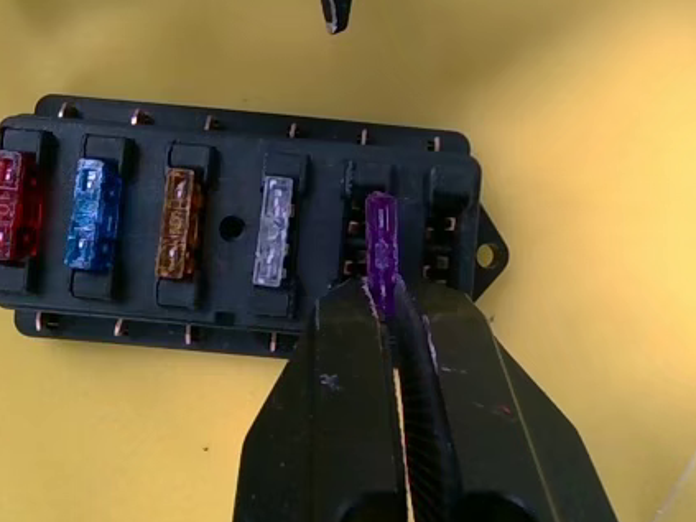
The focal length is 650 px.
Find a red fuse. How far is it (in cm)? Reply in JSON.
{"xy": [13, 226], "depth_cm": 12.1}
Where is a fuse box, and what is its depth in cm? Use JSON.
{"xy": [196, 228], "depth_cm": 12.4}
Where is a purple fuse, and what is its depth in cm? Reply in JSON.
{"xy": [382, 206], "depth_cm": 11.2}
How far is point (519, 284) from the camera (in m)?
0.14
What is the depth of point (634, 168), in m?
0.15
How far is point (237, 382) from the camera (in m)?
0.14
